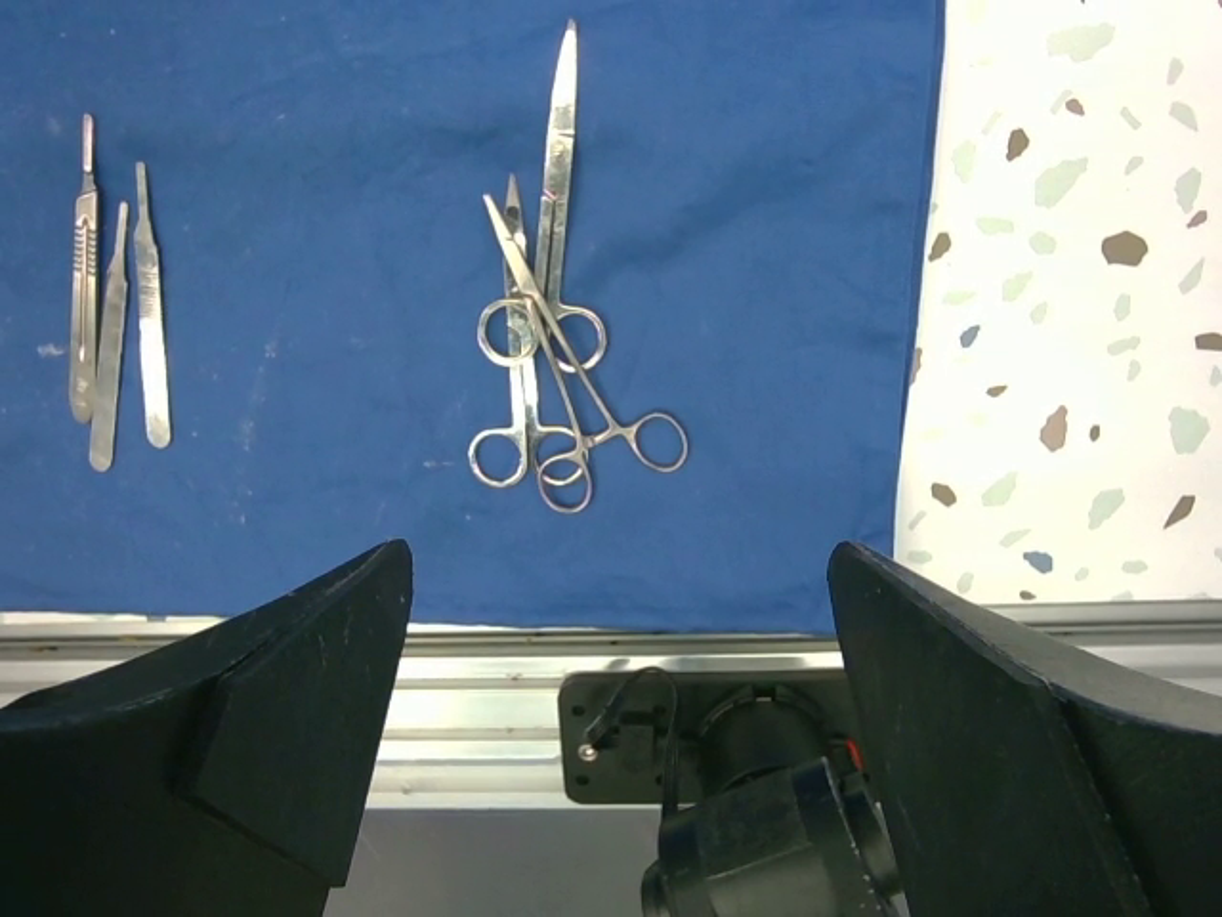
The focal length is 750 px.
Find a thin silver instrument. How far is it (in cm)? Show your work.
Pixel: (155, 377)
Endpoints: (140, 163), (159, 445)
Size in the image = sqrt((159 - 140)**2 + (445 - 163)**2) = 283 px
Physical size ~ 12.4 cm
Depth = focal length * physical size / size in the image = 750 * 12.4 / 283 = 32.9 cm
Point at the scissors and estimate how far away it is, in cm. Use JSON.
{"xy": [545, 323], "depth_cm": 32.7}
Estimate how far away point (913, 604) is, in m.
0.107
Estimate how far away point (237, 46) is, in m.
0.299
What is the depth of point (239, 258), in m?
0.323
